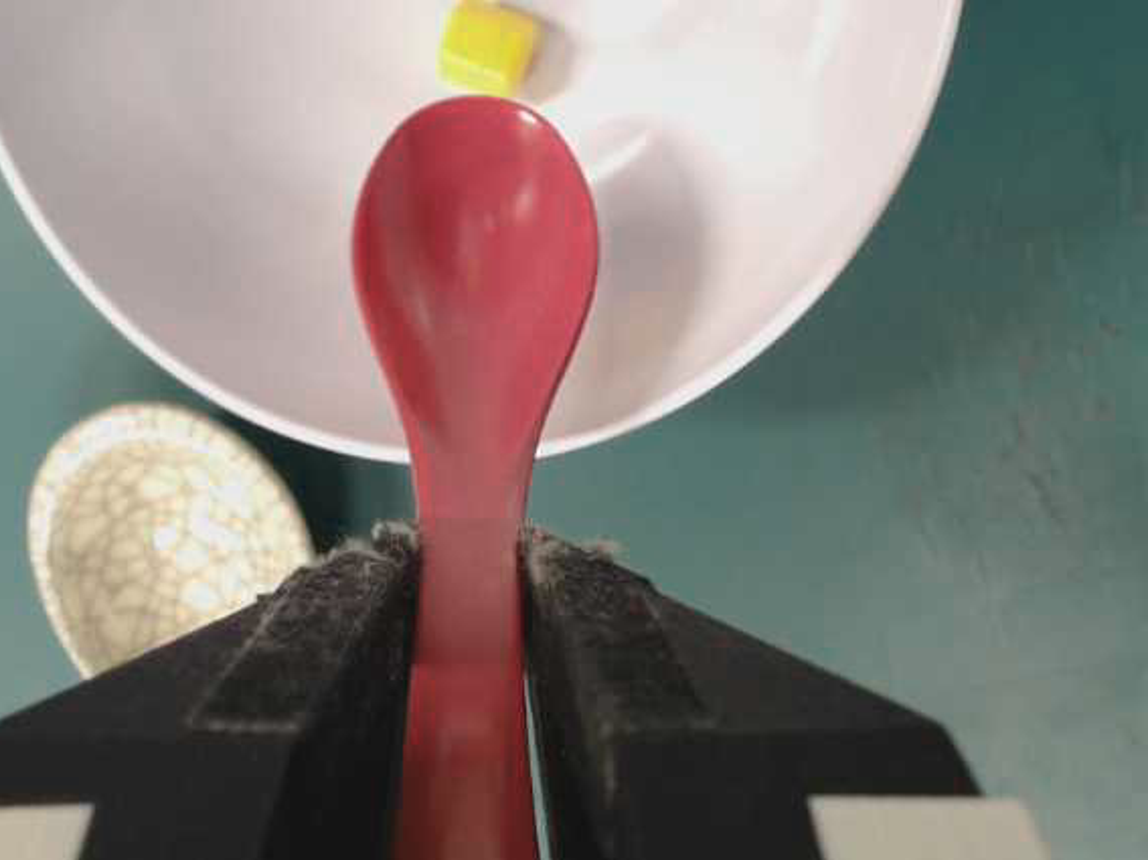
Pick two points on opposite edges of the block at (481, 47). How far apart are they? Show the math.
Actual span ≈ 1.6 cm
Opposite edges: (443, 35), (532, 63)
Span in the image = √((532 − 443)² + (63 − 35)²) = 93 px
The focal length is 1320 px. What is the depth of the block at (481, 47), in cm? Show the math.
Distance from the camera = focal length × actual span ÷ span in the image = 1320 × 1.6 ÷ 93 = 22.7 cm
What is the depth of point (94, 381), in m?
0.294
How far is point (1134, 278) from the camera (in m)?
0.248
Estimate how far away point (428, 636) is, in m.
0.156
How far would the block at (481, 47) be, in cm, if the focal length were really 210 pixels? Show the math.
Distance from the camera = focal length × actual span ÷ span in the image = 210 × 1.6 ÷ 93 = 3.6 cm
